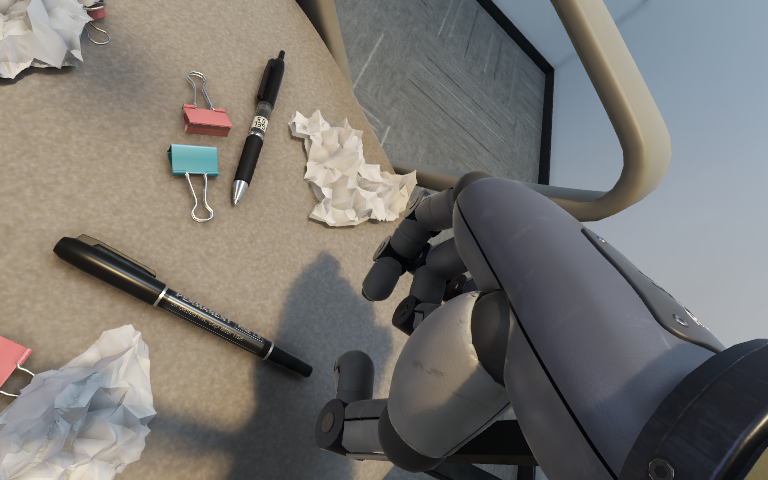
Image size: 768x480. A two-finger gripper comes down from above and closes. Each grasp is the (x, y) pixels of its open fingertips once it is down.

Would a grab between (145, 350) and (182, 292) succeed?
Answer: No

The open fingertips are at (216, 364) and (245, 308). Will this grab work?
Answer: Yes

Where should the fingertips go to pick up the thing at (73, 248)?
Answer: [[178, 346], [212, 291]]

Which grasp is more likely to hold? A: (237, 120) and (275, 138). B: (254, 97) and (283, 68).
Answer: A

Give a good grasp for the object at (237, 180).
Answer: [[236, 110], [279, 133]]

